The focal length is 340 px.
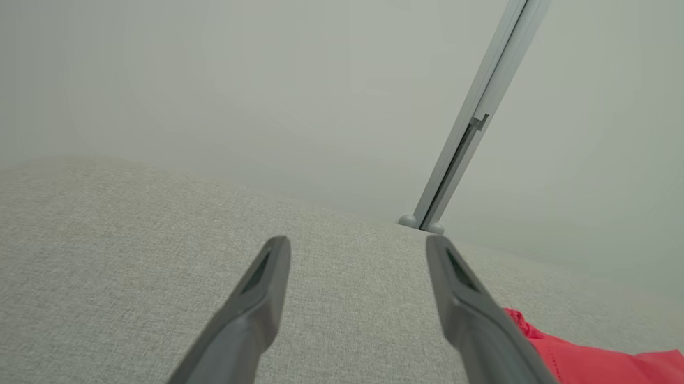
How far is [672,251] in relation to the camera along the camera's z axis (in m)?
0.816

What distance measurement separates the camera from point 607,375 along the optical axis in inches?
8.30

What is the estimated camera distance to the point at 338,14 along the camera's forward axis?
62.1 cm

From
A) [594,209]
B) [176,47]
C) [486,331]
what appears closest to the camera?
[486,331]

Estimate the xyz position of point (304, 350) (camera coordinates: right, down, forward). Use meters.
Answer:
(-0.024, 0.104, 0.217)

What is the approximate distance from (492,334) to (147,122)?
2.523 feet

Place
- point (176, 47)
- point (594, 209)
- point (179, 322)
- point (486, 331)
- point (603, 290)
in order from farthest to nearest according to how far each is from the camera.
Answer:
point (594, 209) → point (176, 47) → point (603, 290) → point (179, 322) → point (486, 331)

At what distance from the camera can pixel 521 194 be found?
29.72 inches

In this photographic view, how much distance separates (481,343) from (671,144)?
96.0cm

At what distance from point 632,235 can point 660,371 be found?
77.6 centimetres

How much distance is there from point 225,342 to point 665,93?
0.942 m

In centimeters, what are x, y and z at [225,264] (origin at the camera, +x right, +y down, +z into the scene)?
(-9.2, 5.8, 27.2)

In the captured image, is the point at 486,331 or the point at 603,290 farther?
the point at 603,290

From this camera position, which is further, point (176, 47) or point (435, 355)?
point (176, 47)

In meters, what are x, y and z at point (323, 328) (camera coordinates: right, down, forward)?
(-0.013, 0.097, 0.236)

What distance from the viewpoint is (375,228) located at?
41.1 centimetres

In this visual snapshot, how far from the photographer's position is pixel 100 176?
0.365 m

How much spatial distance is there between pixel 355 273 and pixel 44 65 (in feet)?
2.361

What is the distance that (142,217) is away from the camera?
30.7cm

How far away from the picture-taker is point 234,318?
2.96 inches

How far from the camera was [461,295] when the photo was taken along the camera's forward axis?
7.6 cm

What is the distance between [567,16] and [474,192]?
0.372m

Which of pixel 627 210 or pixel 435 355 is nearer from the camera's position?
pixel 435 355
